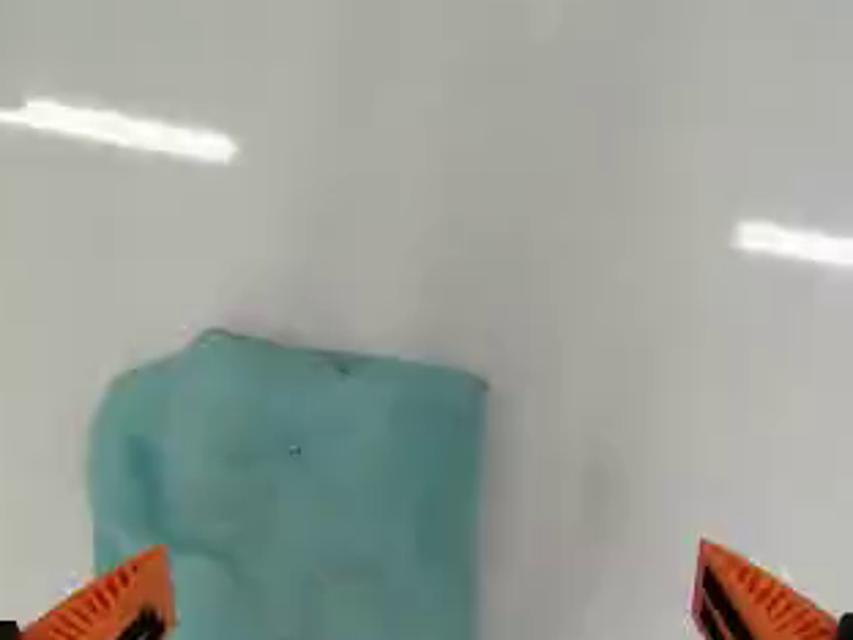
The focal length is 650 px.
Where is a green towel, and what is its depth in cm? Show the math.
Pixel: (304, 480)
Edge pixels: (97, 541), (474, 555)
Span in the image = sqrt((474 - 97)^2 + (555 - 541)^2) = 377 px
Physical span ≈ 18.8 cm
Depth = focal length * physical span / span in the image = 650 * 18.8 / 377 = 32.4 cm
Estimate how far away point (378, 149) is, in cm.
35.0
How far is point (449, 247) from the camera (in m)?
0.346
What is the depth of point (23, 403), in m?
0.336
